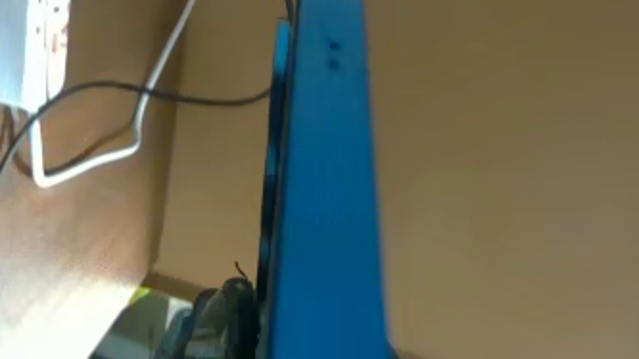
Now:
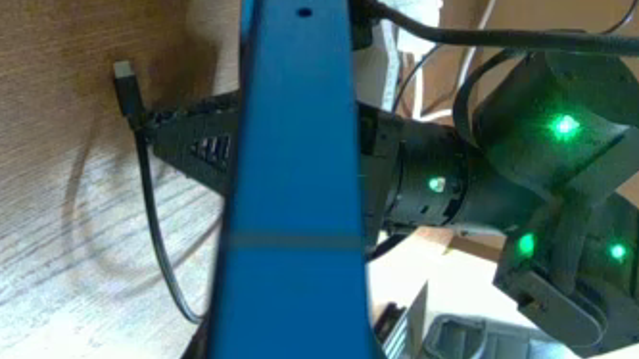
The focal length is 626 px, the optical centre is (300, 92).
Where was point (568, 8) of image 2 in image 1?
[271, 31]
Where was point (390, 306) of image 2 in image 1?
out of view
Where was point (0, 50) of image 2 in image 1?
out of view
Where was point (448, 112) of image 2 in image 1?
[112, 156]
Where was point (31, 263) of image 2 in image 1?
out of view
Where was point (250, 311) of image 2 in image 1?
on the gripper
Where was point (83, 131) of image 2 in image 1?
out of view
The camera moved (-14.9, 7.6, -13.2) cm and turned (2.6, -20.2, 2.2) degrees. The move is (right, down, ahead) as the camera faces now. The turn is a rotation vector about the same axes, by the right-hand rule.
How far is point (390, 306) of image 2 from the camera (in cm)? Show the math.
In image 1: out of view, so can't triangulate
Estimated depth ≈ 77.9 cm
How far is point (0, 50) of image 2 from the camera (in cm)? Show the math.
In image 1: out of view, so can't triangulate
Estimated depth ≈ 23.4 cm
